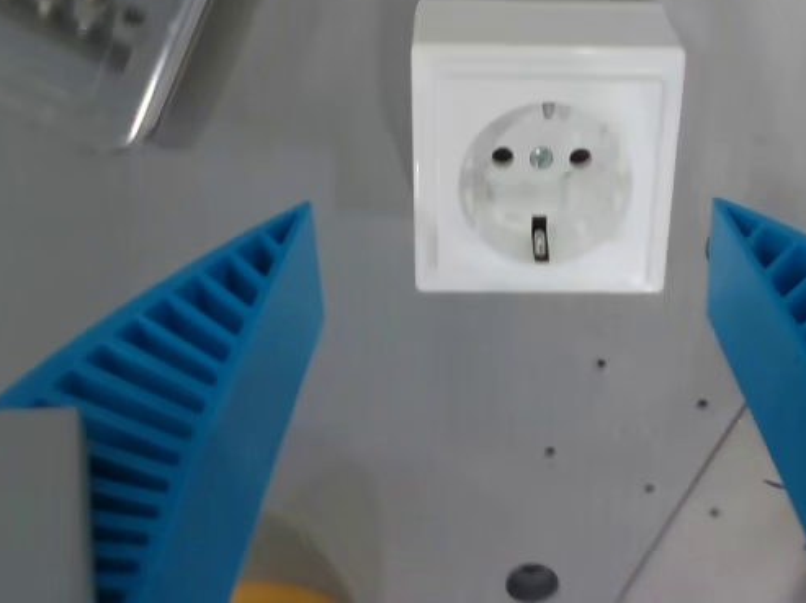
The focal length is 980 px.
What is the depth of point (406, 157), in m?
0.278
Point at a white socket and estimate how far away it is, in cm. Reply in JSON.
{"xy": [546, 100], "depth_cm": 22.1}
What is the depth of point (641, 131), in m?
0.225
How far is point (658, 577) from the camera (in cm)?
34.4
